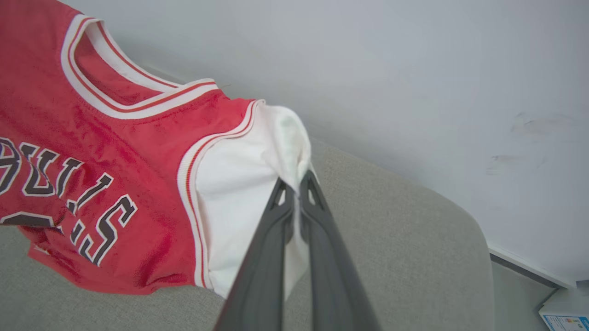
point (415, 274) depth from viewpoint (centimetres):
29.8
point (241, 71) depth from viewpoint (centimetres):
53.6
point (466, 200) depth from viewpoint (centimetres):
58.2
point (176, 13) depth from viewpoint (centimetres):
47.7
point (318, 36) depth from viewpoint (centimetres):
40.9
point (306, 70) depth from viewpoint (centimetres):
47.0
